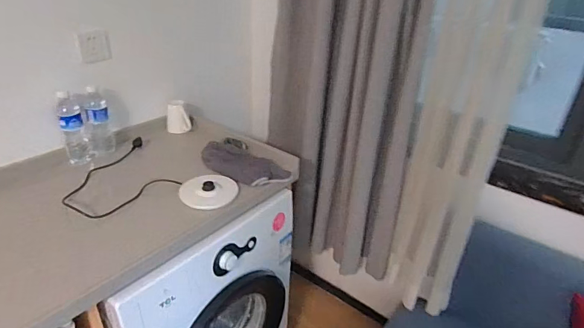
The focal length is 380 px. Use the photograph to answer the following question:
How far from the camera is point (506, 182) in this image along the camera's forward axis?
1139 mm

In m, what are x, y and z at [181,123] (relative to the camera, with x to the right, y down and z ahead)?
(-0.371, -0.136, 1.284)

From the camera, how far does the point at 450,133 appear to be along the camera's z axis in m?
1.078

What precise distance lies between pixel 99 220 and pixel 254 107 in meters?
0.819

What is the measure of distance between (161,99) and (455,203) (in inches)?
39.81

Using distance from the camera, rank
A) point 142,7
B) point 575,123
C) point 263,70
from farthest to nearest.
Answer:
point 263,70, point 142,7, point 575,123

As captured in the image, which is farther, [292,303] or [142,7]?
[292,303]

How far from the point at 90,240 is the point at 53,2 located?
617mm

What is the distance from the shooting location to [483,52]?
947mm

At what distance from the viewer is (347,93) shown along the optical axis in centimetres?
121.4

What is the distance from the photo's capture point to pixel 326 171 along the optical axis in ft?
4.486

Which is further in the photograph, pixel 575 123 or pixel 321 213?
pixel 321 213

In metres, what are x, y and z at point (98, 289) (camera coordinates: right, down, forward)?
(-0.386, 0.251, 0.765)

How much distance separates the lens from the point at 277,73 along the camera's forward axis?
137.8 centimetres

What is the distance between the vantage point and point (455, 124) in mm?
1059

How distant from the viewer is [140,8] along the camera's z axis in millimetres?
1169

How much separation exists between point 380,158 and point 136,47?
2.774ft

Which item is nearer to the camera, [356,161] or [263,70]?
[356,161]

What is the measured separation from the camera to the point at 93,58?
1112mm

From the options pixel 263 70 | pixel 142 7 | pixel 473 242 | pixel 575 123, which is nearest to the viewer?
pixel 575 123

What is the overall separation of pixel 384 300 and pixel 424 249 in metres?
0.473

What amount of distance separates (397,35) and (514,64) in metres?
0.304

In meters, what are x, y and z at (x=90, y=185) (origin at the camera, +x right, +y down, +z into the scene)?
(-0.596, 0.063, 1.135)
